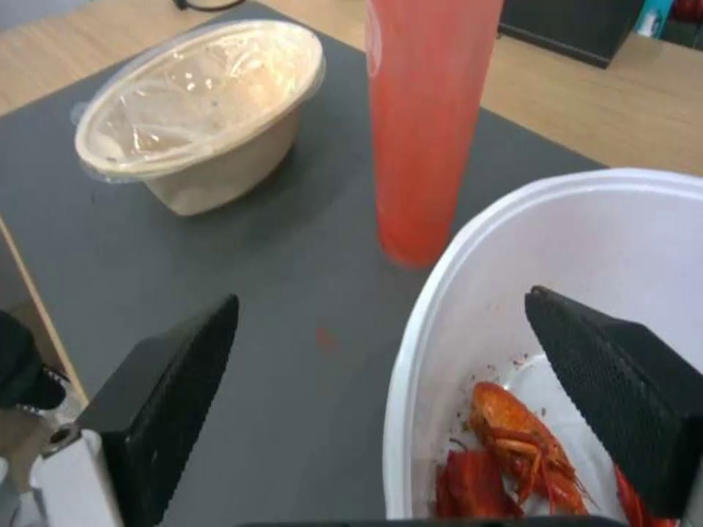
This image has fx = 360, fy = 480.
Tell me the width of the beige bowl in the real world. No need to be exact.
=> The beige bowl: about 197 millimetres.
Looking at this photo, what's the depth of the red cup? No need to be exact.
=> About 199 millimetres from the camera.
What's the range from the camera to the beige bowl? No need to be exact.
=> It's about 342 millimetres away.
